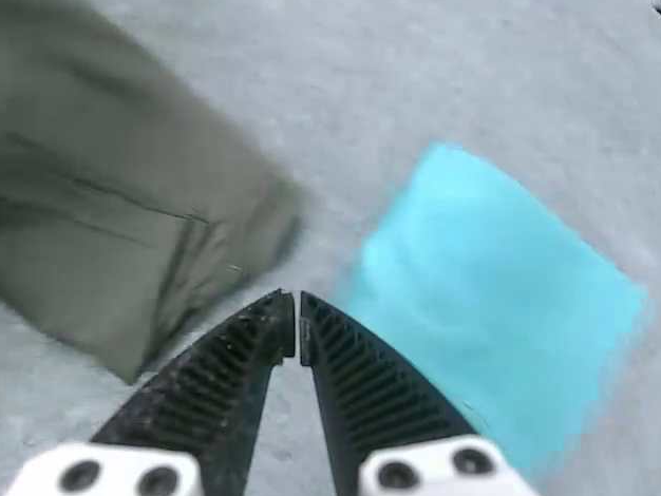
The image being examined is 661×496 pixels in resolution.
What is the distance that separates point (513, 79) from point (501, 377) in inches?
7.54

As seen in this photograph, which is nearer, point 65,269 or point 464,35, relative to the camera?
point 65,269

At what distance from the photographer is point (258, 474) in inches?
10.91

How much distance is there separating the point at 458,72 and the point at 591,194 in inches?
5.03

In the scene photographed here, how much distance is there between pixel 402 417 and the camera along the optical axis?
0.090m

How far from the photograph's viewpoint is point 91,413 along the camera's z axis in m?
0.253

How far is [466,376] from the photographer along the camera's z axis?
26.9cm

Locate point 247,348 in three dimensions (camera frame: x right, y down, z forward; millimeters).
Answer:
(-19, 23, 111)

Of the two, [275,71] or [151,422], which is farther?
[275,71]

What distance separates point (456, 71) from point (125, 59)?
0.650ft

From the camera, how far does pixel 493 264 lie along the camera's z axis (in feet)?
0.902

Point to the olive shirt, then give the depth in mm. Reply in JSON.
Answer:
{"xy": [96, 228], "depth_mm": 252}

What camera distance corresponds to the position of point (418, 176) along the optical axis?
0.279 m

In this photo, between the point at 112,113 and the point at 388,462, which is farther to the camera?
the point at 112,113

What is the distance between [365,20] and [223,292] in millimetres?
184

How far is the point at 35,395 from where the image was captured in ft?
0.806

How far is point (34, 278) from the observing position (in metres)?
0.244

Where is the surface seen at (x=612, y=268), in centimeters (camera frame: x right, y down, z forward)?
(17.2, 1.2, 29.7)

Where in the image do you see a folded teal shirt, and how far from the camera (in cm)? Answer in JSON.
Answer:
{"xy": [496, 312], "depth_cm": 27.4}
